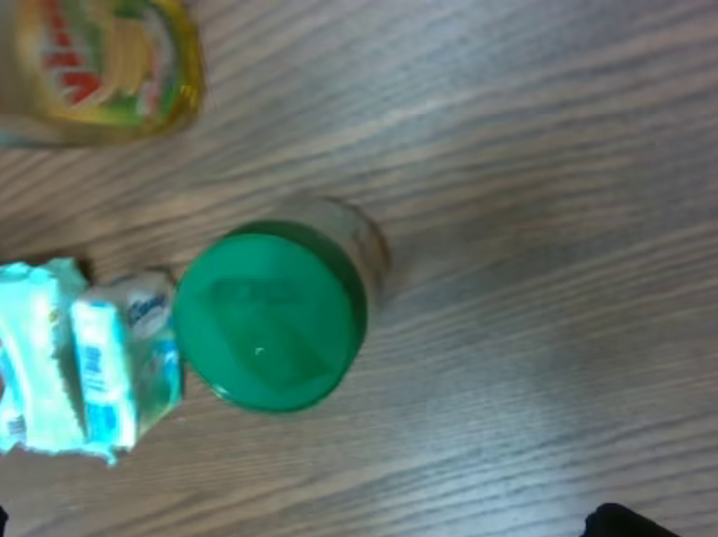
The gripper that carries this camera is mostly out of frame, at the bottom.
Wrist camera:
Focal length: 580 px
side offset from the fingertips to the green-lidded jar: 0.9 centimeters to the left
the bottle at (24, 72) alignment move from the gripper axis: 7.8 centimeters to the left, then 6.7 centimeters up
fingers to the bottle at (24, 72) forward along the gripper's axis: 9.9 centimeters
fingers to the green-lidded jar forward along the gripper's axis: 10.6 centimeters
